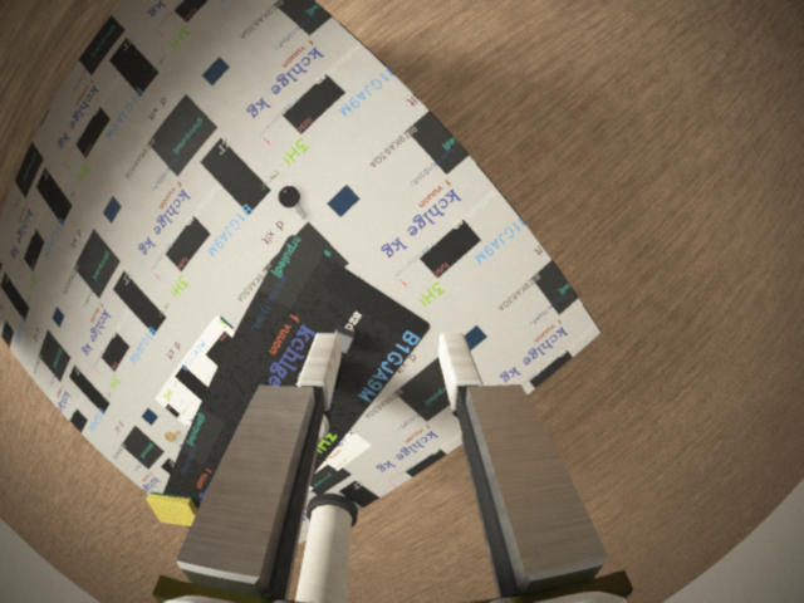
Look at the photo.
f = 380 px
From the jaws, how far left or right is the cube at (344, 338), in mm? Left: 57 mm
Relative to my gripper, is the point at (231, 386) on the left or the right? Left
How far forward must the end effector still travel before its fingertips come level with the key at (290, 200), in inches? Around 12.1 in
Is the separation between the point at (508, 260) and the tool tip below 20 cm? No
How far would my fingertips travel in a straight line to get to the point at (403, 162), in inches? Around 12.7 in
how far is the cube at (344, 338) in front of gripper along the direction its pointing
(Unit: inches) Around 11.0 in
